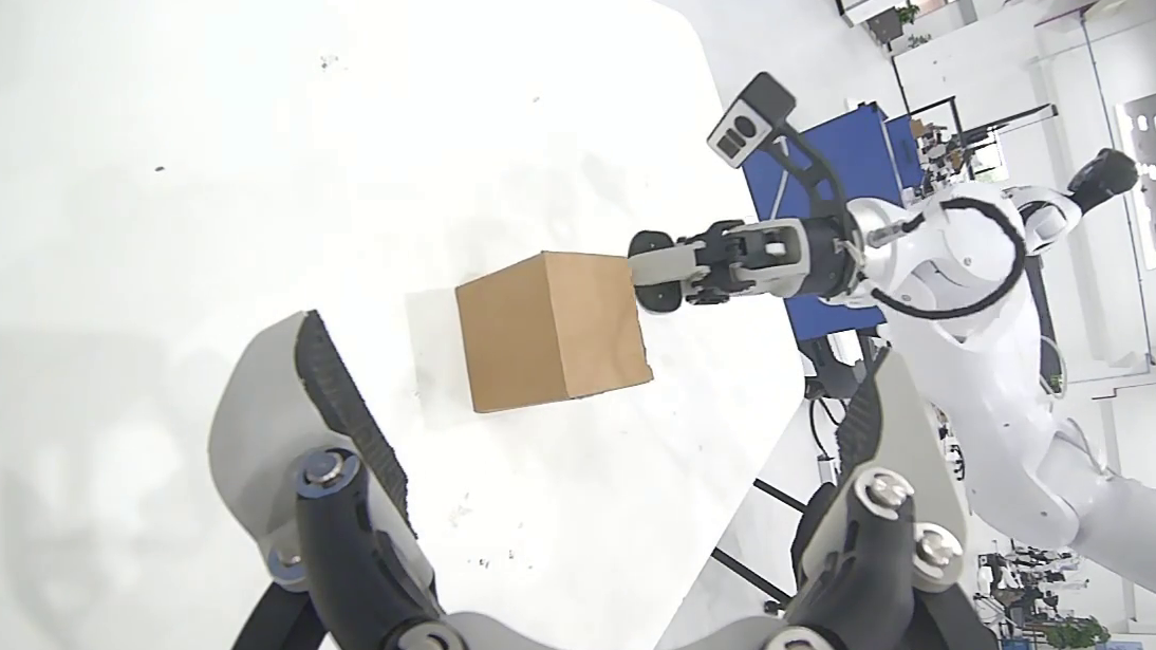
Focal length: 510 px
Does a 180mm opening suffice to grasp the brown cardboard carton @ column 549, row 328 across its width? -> Yes.
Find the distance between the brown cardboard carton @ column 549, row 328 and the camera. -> 269mm.
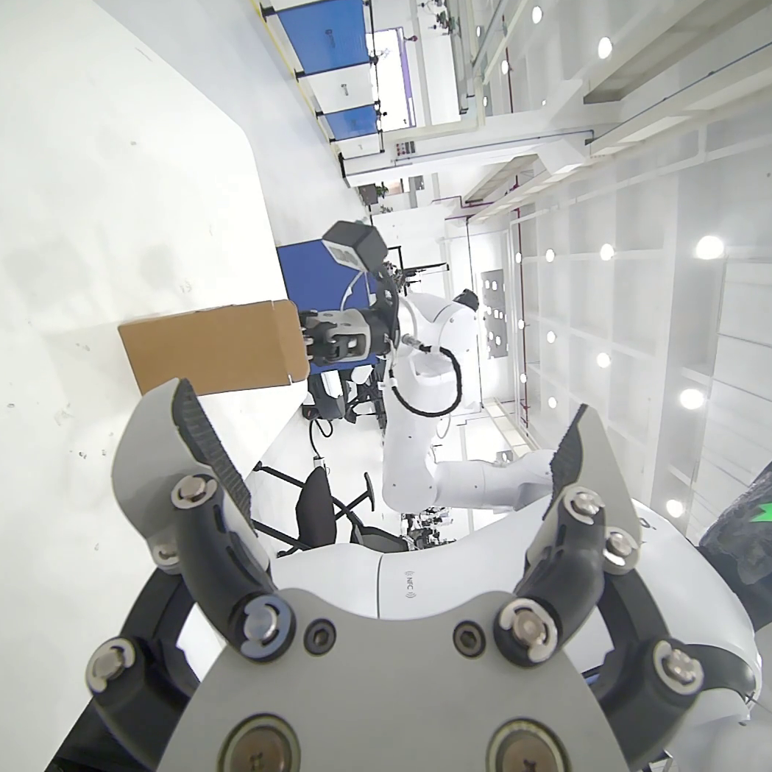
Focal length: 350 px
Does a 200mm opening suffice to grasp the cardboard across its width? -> Yes.
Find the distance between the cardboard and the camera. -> 338mm.
